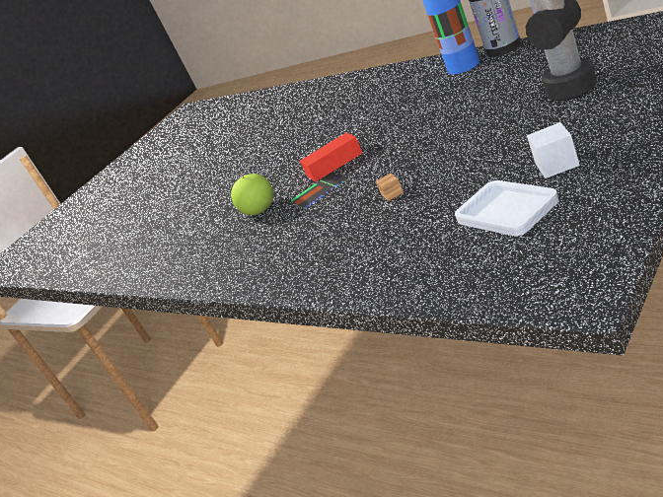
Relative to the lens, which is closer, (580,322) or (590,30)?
(580,322)

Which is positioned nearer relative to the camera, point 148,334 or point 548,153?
point 548,153

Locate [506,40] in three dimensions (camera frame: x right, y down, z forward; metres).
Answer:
(0.308, -0.366, 1.345)

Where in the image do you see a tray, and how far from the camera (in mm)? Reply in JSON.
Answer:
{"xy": [507, 207], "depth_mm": 939}

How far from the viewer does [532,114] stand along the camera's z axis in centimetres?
112.3

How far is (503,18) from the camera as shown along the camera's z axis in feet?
4.353

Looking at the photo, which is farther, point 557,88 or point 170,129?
point 170,129

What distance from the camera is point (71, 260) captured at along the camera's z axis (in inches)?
55.00

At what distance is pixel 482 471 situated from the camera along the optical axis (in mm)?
1718

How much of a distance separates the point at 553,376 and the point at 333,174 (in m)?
0.939

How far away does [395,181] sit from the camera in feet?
3.525

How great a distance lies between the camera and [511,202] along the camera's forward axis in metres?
0.945

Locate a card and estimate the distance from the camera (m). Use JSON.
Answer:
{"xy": [319, 189], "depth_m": 1.208}

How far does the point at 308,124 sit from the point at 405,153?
34.0 cm

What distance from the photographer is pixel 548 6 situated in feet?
3.463

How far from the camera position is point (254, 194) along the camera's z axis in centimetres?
118.7

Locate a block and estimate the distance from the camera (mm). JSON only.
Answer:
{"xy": [552, 150], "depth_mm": 946}

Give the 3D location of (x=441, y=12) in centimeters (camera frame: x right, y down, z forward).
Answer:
(19.0, -40.8, 131.4)

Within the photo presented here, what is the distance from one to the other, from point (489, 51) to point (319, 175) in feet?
1.326

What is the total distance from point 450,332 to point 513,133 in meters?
0.400
